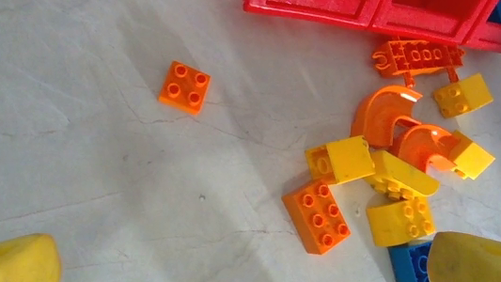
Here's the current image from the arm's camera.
**Question:** If you numbered the orange brick near (315, 213) and the blue brick near (409, 258) from left to right, which would get number 1: the blue brick near (409, 258) or the orange brick near (315, 213)?
**Answer:** The orange brick

**Question:** Suppose you tipped the photo onto its side so its top edge faced right. Which of the blue brick near (409, 258) or the orange brick near (315, 213) would sit nearer the right edge?
**Answer:** The orange brick

**Question:** Should someone push the blue brick near (409, 258) leftward, as the camera sees it, to bring it within the gripper's reach?
**Answer:** Yes

